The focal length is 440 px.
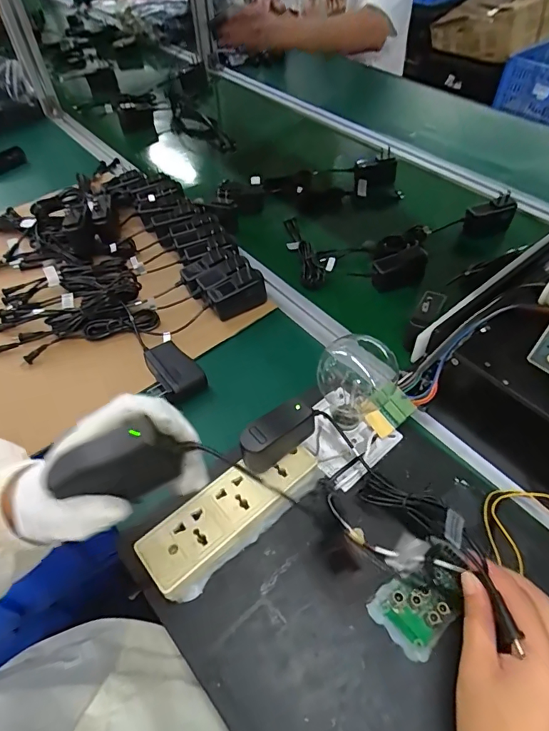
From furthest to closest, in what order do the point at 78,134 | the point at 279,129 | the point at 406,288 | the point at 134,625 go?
the point at 279,129 > the point at 78,134 > the point at 406,288 > the point at 134,625

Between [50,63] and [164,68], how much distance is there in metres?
0.34

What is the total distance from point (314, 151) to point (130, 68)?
0.70 metres

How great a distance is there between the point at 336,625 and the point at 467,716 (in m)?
0.10

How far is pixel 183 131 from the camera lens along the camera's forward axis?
39.21 inches

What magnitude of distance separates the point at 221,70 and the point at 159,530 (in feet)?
4.30

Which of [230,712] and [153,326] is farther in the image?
[153,326]

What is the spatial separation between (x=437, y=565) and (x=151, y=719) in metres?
0.30

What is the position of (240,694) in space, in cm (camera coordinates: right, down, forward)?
(-2.5, 24.2, 32.1)

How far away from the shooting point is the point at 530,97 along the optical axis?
226.5 cm

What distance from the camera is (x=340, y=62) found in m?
1.18

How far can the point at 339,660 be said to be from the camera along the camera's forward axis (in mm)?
332

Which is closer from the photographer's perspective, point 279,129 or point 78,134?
point 78,134

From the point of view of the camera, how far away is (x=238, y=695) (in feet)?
1.05

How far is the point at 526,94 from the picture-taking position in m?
2.28

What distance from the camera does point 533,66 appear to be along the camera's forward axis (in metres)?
2.19

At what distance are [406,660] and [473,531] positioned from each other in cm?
12.2

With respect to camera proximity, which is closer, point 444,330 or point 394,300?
point 444,330

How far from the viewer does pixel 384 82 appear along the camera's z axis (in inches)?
47.01

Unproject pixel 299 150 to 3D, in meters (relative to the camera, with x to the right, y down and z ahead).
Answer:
(0.067, -0.583, 1.182)

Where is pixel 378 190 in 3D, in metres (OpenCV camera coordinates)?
(0.185, -0.312, 0.776)

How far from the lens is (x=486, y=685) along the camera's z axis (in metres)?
0.28

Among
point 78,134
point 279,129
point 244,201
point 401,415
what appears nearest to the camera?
point 401,415
